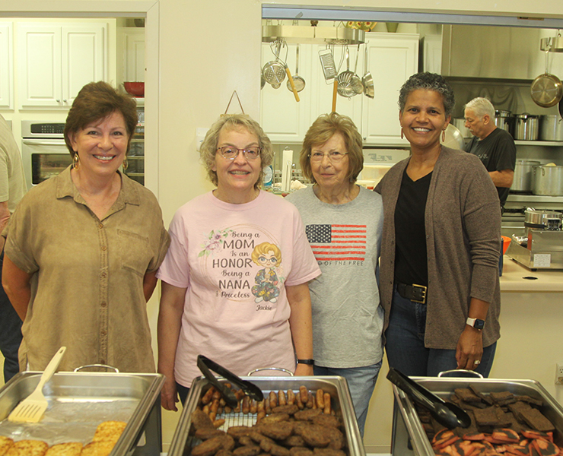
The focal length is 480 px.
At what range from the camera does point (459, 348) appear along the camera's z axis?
170cm

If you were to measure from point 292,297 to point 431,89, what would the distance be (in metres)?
0.89

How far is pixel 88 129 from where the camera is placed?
1.41m

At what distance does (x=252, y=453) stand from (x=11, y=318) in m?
1.71

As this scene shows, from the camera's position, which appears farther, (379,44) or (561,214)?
(379,44)

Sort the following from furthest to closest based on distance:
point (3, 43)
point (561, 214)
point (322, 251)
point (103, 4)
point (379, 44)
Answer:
point (379, 44), point (3, 43), point (561, 214), point (103, 4), point (322, 251)

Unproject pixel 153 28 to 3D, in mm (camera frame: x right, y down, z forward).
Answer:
(-578, -901, 2160)

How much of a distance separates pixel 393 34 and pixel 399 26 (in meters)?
0.35

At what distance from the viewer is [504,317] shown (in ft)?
8.04

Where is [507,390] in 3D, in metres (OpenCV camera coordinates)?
(0.56, 0.40, 1.19)

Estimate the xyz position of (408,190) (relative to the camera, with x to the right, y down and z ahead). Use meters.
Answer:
(0.47, -0.14, 1.79)

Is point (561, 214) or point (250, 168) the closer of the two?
point (250, 168)

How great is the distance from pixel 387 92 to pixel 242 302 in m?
4.33

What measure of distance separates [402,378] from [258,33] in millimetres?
1729

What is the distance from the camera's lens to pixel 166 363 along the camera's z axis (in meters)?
1.58

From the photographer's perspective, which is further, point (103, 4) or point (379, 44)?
point (379, 44)

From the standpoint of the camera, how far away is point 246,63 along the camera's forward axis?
87.7 inches

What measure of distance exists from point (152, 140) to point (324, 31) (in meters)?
1.09

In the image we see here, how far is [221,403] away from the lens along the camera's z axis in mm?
1085

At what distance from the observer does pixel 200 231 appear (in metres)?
1.54

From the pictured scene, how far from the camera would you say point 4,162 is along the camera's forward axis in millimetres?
2109

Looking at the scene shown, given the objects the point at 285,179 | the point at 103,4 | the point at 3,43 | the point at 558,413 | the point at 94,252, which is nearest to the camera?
the point at 558,413

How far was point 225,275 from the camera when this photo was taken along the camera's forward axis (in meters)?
1.48
